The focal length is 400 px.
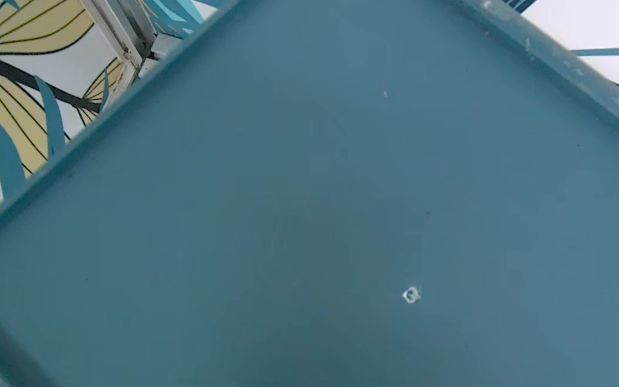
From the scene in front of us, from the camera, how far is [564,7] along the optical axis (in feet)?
0.877

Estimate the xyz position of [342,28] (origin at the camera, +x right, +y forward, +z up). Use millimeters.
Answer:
(12, 139, 50)

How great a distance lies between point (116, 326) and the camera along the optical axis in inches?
4.14

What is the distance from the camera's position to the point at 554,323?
10.1 centimetres

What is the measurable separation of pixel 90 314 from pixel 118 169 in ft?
0.127

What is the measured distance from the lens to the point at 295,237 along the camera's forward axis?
0.114 metres

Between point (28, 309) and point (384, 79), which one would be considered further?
point (384, 79)

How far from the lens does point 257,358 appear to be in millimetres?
101

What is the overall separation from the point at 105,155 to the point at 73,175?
0.033 feet

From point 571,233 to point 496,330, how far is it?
3.7cm

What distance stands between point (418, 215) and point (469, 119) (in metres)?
0.035

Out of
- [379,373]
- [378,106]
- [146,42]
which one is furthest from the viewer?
[146,42]

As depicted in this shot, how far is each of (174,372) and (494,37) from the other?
137 millimetres

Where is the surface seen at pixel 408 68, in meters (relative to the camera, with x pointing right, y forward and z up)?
(0.033, 0.133, 0.037)

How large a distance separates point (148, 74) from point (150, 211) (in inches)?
1.59

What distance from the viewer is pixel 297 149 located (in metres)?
0.124

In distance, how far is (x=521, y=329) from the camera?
10.1 centimetres

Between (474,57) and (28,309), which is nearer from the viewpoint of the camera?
(28,309)

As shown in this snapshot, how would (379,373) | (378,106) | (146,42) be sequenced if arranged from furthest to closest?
(146,42)
(378,106)
(379,373)

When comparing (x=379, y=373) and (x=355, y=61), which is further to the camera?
(x=355, y=61)

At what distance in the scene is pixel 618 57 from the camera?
11.05 inches

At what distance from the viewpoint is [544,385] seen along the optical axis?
9.5 centimetres

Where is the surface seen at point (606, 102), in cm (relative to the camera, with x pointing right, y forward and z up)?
(9.3, 12.0, 2.6)
